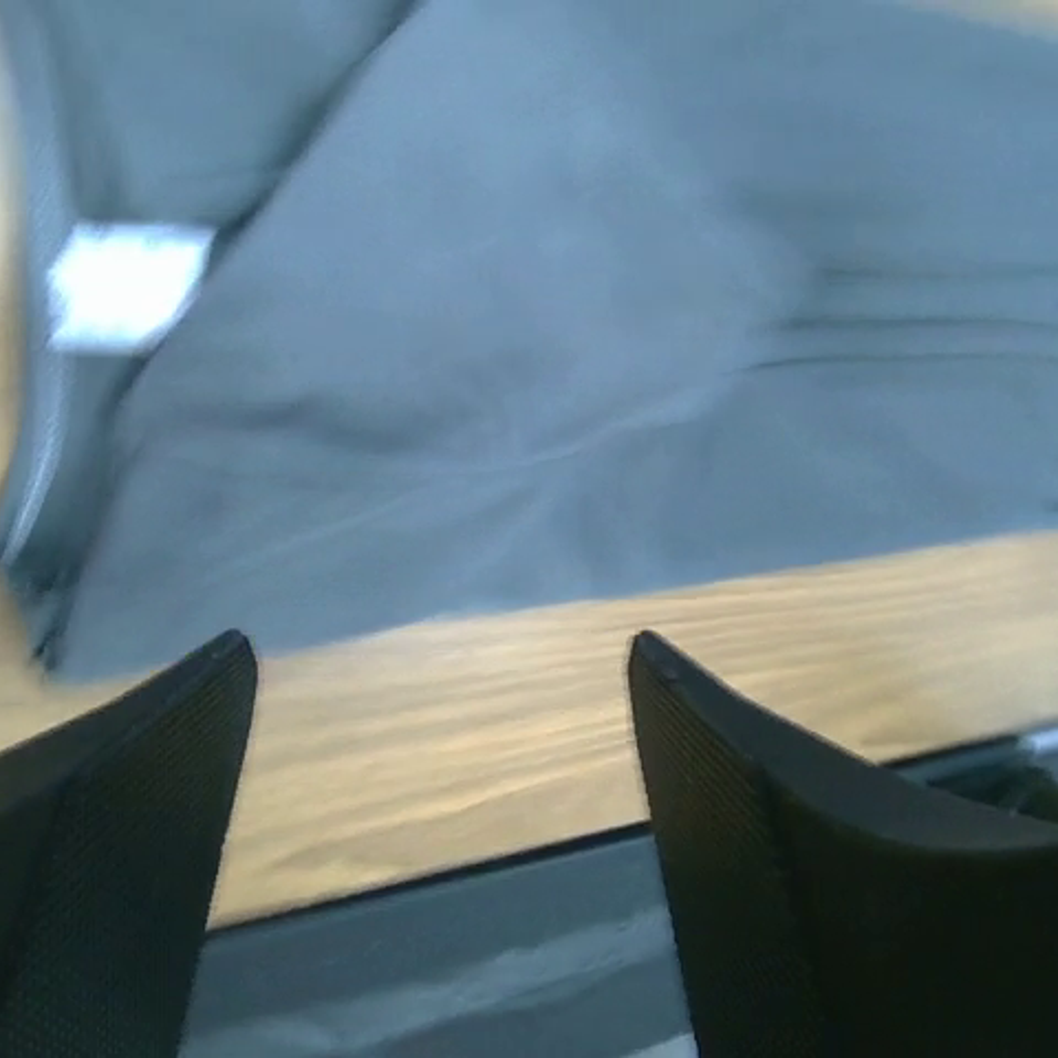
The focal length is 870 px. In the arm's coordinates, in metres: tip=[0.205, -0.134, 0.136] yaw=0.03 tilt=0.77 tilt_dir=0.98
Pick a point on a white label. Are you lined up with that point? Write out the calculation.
White label: pixel (122, 281)
Spot straight below the gripper: (245, 504)
Offset right in the image: about -0.028 m
Offset up in the image: about 0.063 m
Image right, in the arm's axes = (cos(yaw), sin(yaw)) = (cos(0.03), sin(0.03)) = (1.000, 0.030)
Image up, in the arm's axes = (-sin(yaw), cos(yaw)) = (-0.030, 1.000)
Move = offset right * image right + offset up * image up = -0.028 * (1.000, 0.030) + 0.063 * (-0.030, 1.000) = (-0.030, 0.062) m
Goal = tip + move = (0.205, -0.134) + (-0.030, 0.062) = (0.175, -0.072) m
Distance to move = sqrt((-0.030)^2 + 0.062^2) = 0.069 m
Lined up (within 0.02 m)? 0.069 >= 0.02, so no
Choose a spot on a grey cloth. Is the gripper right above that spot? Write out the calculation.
Grey cloth: pixel (602, 298)
Spot straight below the gripper: (245, 504)
Offset right in the image: about 0.126 m
Offset up in the image: about 0.057 m
Image right, in the arm's axes = (cos(yaw), sin(yaw)) = (cos(0.03), sin(0.03)) = (1.000, 0.030)
Image up, in the arm's axes = (-sin(yaw), cos(yaw)) = (-0.030, 1.000)
Move = offset right * image right + offset up * image up = 0.126 * (1.000, 0.030) + 0.057 * (-0.030, 1.000) = (0.124, 0.061) m
Goal = tip + move = (0.205, -0.134) + (0.124, 0.061) = (0.329, -0.073) m
Distance to move = sqrt(0.124^2 + 0.061^2) = 0.138 m
Lined up (within 0.02 m)? 0.138 >= 0.02, so no
